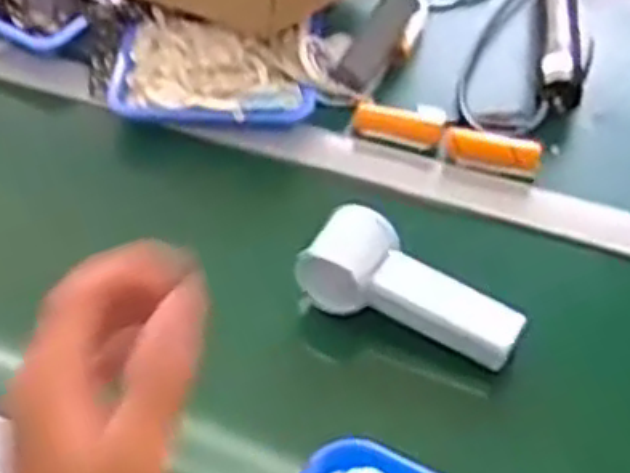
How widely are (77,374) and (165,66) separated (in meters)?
0.526

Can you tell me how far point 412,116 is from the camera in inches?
31.55

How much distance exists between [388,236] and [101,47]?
337mm

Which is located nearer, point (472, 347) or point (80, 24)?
point (472, 347)

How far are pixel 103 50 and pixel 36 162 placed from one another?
706 millimetres

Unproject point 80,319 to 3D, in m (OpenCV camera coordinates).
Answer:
(-0.090, 0.032, 0.363)

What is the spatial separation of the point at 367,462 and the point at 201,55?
1.319 feet

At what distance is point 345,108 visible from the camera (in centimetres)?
82.0

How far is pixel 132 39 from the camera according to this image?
2.850 ft

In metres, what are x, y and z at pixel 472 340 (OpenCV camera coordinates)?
(0.103, 0.069, 0.656)

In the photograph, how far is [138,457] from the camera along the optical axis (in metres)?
0.346

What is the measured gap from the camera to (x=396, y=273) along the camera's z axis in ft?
2.230

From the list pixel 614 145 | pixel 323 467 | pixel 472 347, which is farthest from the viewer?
pixel 614 145

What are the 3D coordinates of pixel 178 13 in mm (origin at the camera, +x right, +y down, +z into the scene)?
(-122, -198, 851)

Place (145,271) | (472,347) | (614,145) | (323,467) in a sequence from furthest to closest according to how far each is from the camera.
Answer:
1. (614,145)
2. (472,347)
3. (323,467)
4. (145,271)

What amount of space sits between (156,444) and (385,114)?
19.92 inches

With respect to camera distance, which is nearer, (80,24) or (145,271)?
(145,271)

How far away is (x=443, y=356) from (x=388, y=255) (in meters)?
0.079

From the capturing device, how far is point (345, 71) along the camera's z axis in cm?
84.3

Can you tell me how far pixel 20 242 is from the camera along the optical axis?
1560 millimetres

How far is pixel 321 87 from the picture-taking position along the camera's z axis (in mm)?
843

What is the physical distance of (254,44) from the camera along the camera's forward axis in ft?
2.769

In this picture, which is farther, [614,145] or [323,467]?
[614,145]
